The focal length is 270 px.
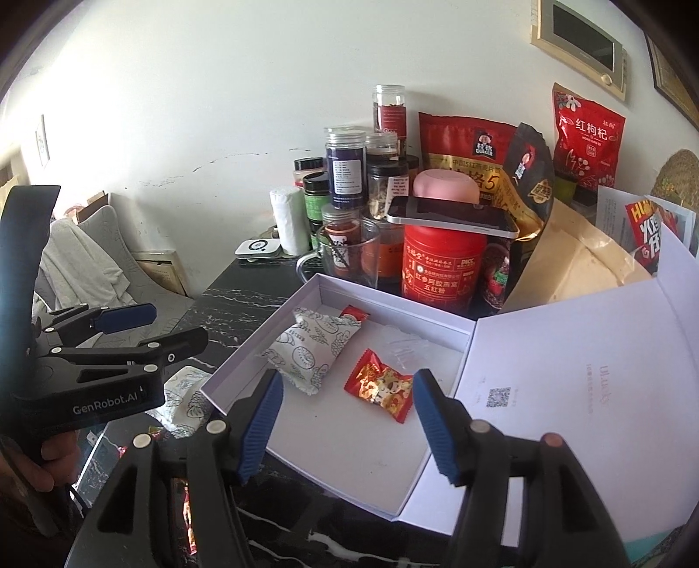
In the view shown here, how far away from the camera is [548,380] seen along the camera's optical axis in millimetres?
171

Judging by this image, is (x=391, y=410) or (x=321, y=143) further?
(x=321, y=143)

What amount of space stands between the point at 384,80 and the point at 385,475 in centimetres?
63.8

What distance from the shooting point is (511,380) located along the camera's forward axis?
0.198m

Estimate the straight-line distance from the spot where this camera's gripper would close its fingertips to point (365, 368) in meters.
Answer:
0.187

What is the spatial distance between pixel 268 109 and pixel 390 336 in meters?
0.562

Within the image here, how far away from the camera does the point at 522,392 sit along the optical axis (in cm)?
18.0

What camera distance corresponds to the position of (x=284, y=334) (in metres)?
0.319

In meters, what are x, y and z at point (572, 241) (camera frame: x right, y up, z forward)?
(0.274, 0.074, 0.236)

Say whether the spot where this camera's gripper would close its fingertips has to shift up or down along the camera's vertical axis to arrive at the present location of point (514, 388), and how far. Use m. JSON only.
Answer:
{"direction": "down", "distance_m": 0.037}

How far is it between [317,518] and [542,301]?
1.200ft

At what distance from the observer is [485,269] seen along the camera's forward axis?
33.8 cm

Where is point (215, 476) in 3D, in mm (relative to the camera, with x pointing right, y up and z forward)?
(-34, -45, 53)

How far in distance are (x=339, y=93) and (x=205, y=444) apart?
0.606m

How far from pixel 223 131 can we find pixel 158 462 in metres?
0.742

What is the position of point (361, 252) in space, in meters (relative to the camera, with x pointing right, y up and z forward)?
(0.018, 0.068, 0.365)

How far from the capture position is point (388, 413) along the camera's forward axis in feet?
0.936

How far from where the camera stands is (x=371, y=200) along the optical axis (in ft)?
1.297

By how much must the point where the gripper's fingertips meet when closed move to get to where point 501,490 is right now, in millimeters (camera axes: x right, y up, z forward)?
(36, -9, -84)

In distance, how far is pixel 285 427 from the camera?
28.1 centimetres

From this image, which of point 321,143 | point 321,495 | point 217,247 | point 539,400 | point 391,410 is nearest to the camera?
point 539,400

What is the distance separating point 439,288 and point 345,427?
20.2 centimetres

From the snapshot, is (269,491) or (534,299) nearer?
(269,491)

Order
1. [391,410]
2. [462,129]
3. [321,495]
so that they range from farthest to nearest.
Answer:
1. [462,129]
2. [391,410]
3. [321,495]

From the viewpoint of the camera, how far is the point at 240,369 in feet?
1.003

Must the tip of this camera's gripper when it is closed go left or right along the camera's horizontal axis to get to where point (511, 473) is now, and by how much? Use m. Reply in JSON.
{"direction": "right", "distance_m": 0.048}

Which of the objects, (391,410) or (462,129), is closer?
(391,410)
